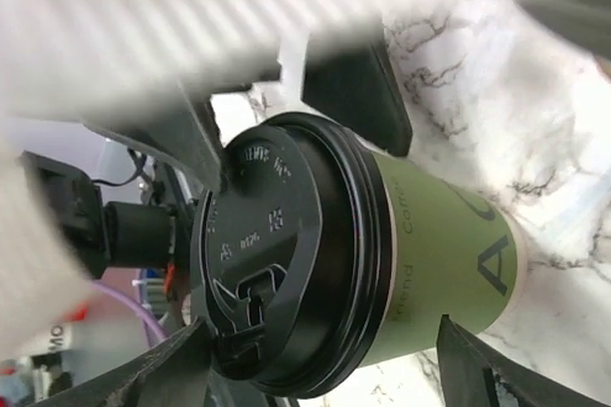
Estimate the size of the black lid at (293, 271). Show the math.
True span ~ 8.3 cm
Endpoints: (293, 114), (293, 395)
Apparent span = 395 - 114 = 281 px
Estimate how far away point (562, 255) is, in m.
0.195
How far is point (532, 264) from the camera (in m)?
0.204
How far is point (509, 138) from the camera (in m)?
0.214
